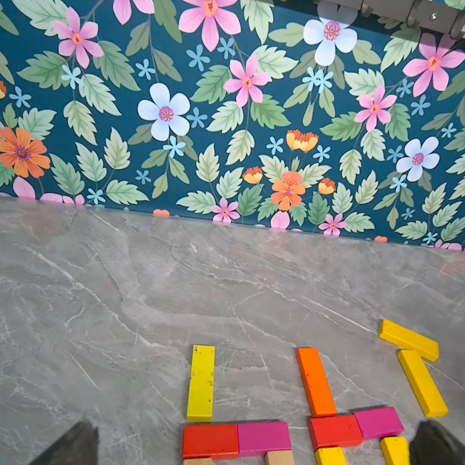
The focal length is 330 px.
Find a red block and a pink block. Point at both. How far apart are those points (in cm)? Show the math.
Red block: at (211, 441), depth ≈ 35.3 cm
Pink block: at (263, 437), depth ≈ 36.8 cm
Difference in the image plane ≈ 5.6 cm
Depth difference = 36.8 - 35.3 = 1.5 cm
Distance = sqrt(difference in the image plane^2 + depth difference^2) = sqrt(5.6^2 + 1.5^2) = 5.8 cm
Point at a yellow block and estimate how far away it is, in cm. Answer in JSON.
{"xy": [395, 447], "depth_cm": 39.1}
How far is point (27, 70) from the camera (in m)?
0.499
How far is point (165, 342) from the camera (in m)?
0.444
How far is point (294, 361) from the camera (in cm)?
46.4
